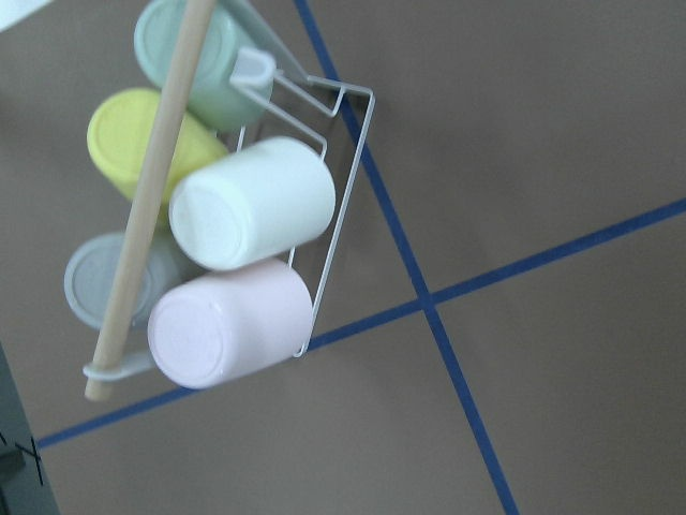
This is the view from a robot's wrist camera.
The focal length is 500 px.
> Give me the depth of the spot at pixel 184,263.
30.4cm
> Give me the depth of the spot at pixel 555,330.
38.0cm
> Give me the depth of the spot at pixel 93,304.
28.0cm
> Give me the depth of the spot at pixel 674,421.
36.4cm
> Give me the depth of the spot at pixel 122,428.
45.6cm
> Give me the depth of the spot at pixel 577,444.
37.7cm
